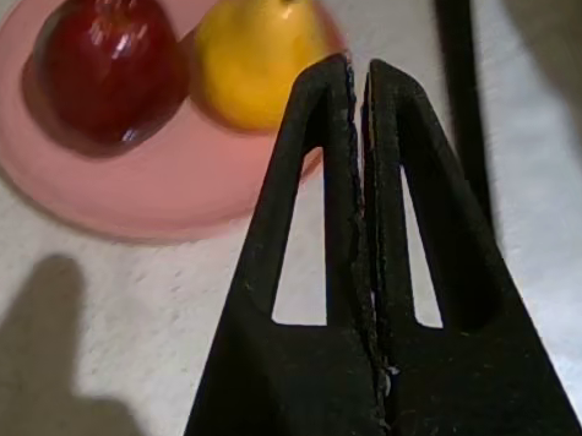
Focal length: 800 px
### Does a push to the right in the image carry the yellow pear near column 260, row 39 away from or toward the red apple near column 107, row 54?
away from

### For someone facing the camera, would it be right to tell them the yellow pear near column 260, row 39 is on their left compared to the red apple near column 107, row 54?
yes

